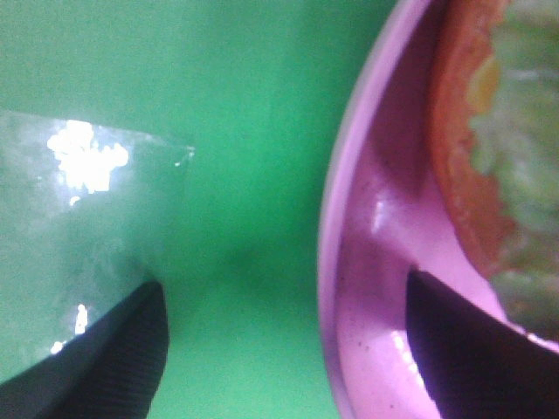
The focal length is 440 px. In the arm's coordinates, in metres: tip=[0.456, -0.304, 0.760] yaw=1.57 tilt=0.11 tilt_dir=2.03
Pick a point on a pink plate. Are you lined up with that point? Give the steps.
Pink plate: at (349, 219)
Going straight down, the gripper lands at: (280, 302)
Gap right in the image: about 0.016 m
Gap up in the image: about 0.027 m
Image right, in the arm's axes = (cos(yaw), sin(yaw)) = (cos(1.57), sin(1.57)) = (0.001, 1.000)
Image up, in the arm's axes = (-sin(yaw), cos(yaw)) = (-1.000, 0.001)
Move = gap right * image right + gap up * image up = 0.016 * (0.001, 1.000) + 0.027 * (-1.000, 0.001) = (-0.027, 0.016) m
Target = tip + move = (0.456, -0.304) + (-0.027, 0.016) = (0.429, -0.288) m
Distance to move = sqrt((-0.027)^2 + 0.016^2) = 0.031 m
Lined up (within 0.02 m)? 0.031 >= 0.02, so no
